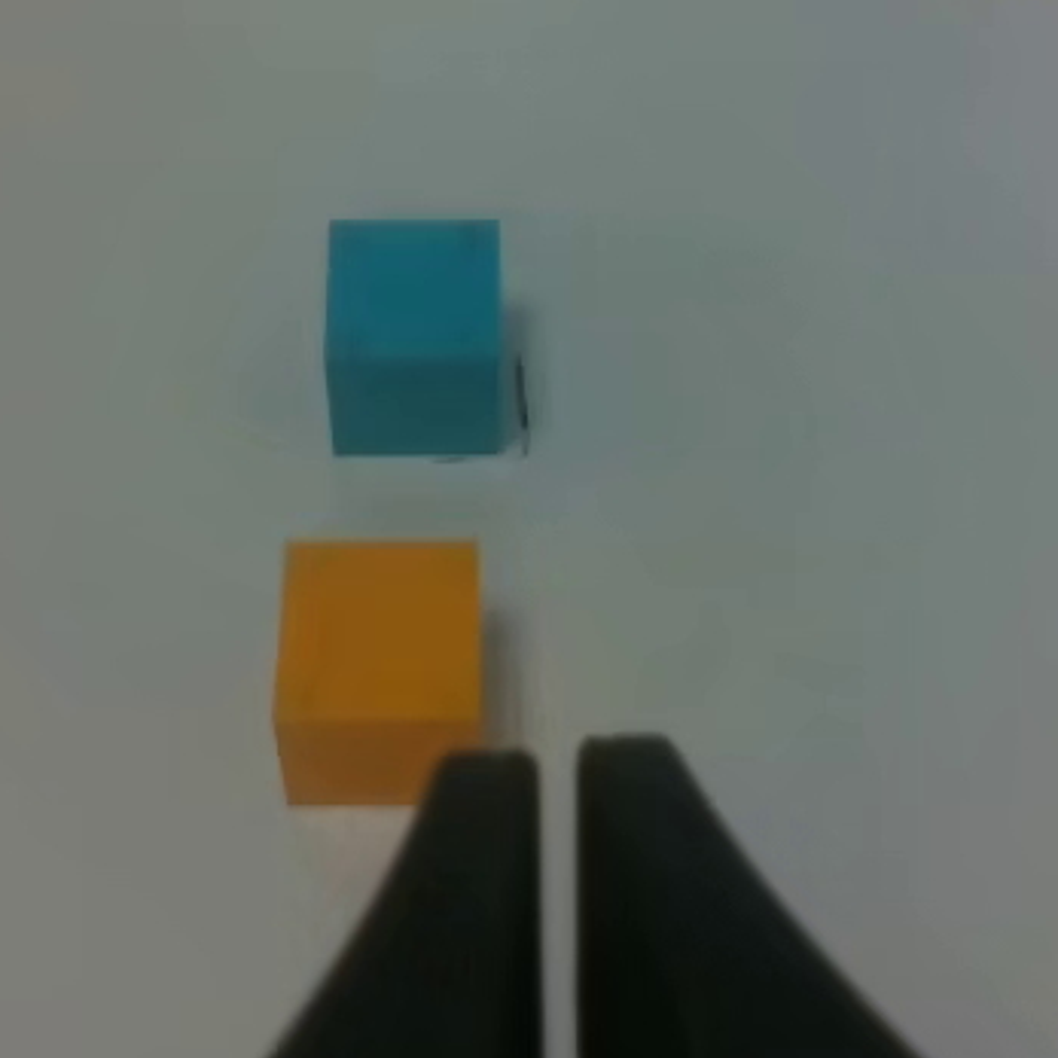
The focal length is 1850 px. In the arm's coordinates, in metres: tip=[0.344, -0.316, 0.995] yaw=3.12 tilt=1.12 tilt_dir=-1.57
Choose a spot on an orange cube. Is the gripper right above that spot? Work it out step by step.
Orange cube: at (376, 669)
Going straight down, the gripper lands: below the picture
Error right in the picture: about -0.026 m
Error up in the picture: about 0.140 m
Picture right, in the arm's axes = (cos(yaw), sin(yaw)) = (cos(3.12), sin(3.12)) = (-1.000, 0.022)
Picture up, in the arm's axes = (-sin(yaw), cos(yaw)) = (-0.022, -1.000)
Move = error right * picture right + error up * picture up = -0.026 * (-1.000, 0.022) + 0.140 * (-0.022, -1.000) = (0.023, -0.141) m
Goal = tip + move = (0.344, -0.316) + (0.023, -0.141) = (0.367, -0.457) m
Distance to move = sqrt(0.023^2 + (-0.141)^2) = 0.143 m
Lined up (within 0.02 m)? 0.143 >= 0.02, so no
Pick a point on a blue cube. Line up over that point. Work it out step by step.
Blue cube: at (416, 336)
Going straight down, the gripper lands: below the picture
Error right in the picture: about -0.018 m
Error up in the picture: about 0.225 m
Picture right, in the arm's axes = (cos(yaw), sin(yaw)) = (cos(3.12), sin(3.12)) = (-1.000, 0.022)
Picture up, in the arm's axes = (-sin(yaw), cos(yaw)) = (-0.022, -1.000)
Move = error right * picture right + error up * picture up = -0.018 * (-1.000, 0.022) + 0.225 * (-0.022, -1.000) = (0.013, -0.225) m
Goal = tip + move = (0.344, -0.316) + (0.013, -0.225) = (0.357, -0.541) m
Distance to move = sqrt(0.013^2 + (-0.225)^2) = 0.225 m
Already lined up (within 0.02 m)? 0.225 >= 0.02, so no
